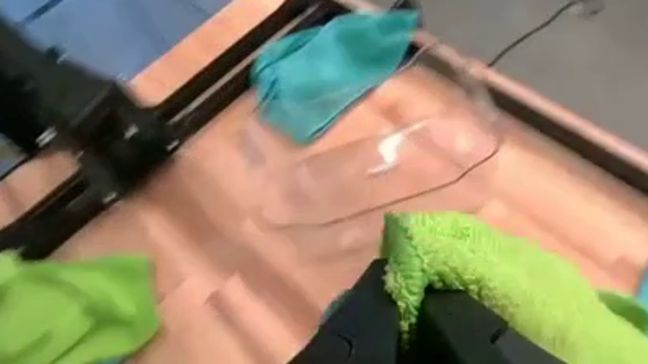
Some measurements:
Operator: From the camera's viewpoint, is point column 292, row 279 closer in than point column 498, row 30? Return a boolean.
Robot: True
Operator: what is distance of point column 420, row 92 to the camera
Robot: 696 mm
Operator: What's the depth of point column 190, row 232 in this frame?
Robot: 679 mm
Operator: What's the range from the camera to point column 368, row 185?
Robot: 642 mm
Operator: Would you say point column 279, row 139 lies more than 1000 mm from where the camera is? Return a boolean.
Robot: False
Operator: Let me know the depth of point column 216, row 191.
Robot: 702 mm
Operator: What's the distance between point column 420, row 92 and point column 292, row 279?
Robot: 296 mm
